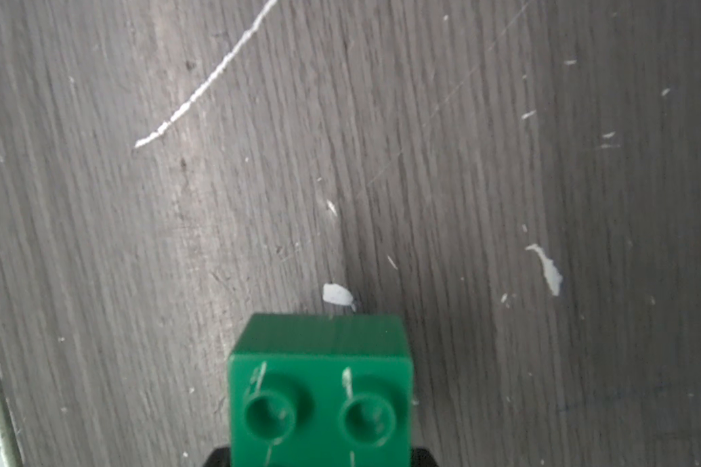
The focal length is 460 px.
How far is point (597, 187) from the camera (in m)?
0.125
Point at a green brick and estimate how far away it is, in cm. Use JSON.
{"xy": [319, 375], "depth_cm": 7.8}
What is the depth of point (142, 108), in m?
0.133
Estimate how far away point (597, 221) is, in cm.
12.6
